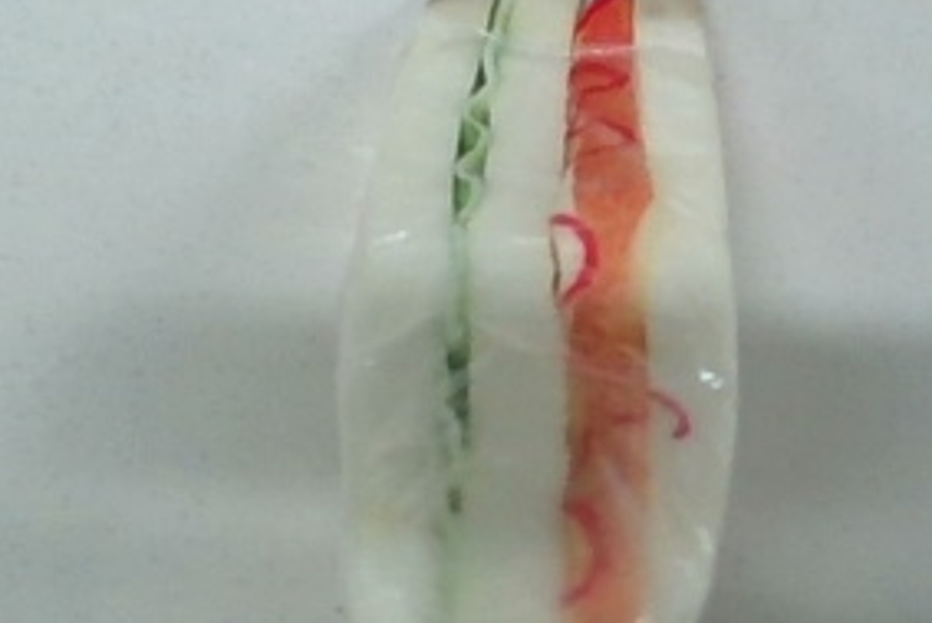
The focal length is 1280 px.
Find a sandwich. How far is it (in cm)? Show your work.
Location: (535, 476)
Opposite edges: (340, 476), (729, 476)
Apparent span = 729 - 340 = 389 px
Physical span ≈ 4.7 cm
Distance = focal length · physical span / apparent span = 1280 · 4.7 / 389 = 15.5 cm
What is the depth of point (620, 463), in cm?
14.9
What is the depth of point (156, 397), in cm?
21.8
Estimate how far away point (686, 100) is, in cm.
17.6
